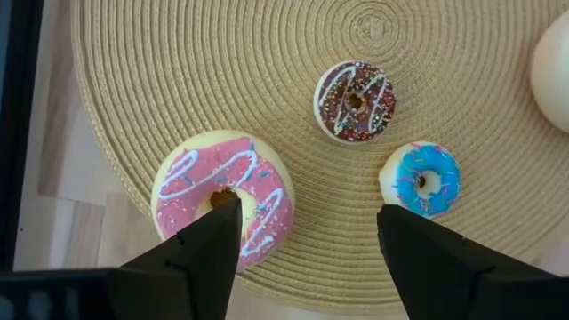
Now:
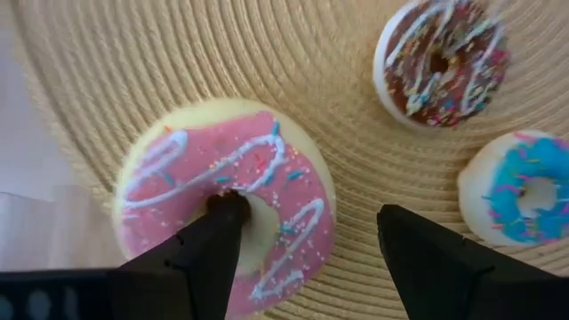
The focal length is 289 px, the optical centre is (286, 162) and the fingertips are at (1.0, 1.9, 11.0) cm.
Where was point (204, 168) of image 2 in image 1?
[208, 172]
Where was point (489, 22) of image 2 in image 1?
[379, 76]
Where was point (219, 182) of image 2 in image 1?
[218, 181]
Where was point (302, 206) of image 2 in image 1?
[269, 194]
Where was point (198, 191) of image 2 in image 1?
[205, 187]
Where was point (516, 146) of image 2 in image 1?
[409, 151]
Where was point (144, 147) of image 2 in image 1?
[172, 161]
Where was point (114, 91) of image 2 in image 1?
[148, 128]
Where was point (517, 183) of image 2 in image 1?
[413, 175]
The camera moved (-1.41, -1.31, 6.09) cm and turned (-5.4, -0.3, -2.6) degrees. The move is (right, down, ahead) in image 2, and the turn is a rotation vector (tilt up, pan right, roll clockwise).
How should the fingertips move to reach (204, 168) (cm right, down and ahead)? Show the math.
Same point in image 1: (208, 172)
Lens distortion: small
With the camera's turn undone = (208, 172) rotated by (5.4, 0.3, 2.6) degrees = (210, 141)
Parallax in y = 141 - 168 = -27 px
Pixels from centre = 141 - 162 = -21 px
Depth = (focal length * move down - pixels from centre * move ahead) / parallax = (289 * (-1.31) - (-21) * 6.09) / (-27) = (-378.59 - (-127.89)) / (-27) = -250.7 / (-27) = 9.3 cm
Right of the camera = (x - centre x) * depth / focal length = (204 - 286) * 9.3 / 289 = -2.6 cm
Down from the camera = (y - centre y) * depth / focal length = (168 - 162) * 9.3 / 289 = 0.2 cm
Offset = (right, down, depth) - fingertips = (-2.6, 0.2, 9.3) - (1.0, 1.9, 11.0) = (-3.6, -1.7, -1.7) cm
Would the fingertips close on that exact spot? no
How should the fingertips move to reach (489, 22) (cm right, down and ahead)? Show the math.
Same point in image 1: (379, 76)
Lens distortion: small
With the camera's turn undone = (379, 76) rotated by (5.4, 0.3, 2.6) degrees = (388, 50)
Parallax in x = 388 - 489 = -101 px
Pixels from centre = 388 - 286 = 102 px
Depth = (focal length * move right - pixels from centre * move ahead) / parallax = (289 * (-1.41) - 102 * 6.09) / (-101) = (-407.49 - 621.18) / (-101) = -1028.67 / (-101) = 10.2 cm
Right of the camera = (x - centre x) * depth / focal length = (489 - 286) * 10.2 / 289 = 7.2 cm
Down from the camera = (y - centre y) * depth / focal length = (22 - 162) * 10.2 / 289 = -4.9 cm
Offset = (right, down, depth) - fingertips = (7.2, -4.9, 10.2) - (1.0, 1.9, 11.0) = (6.2, -6.8, -0.8) cm
Would the fingertips close on that exact spot? no
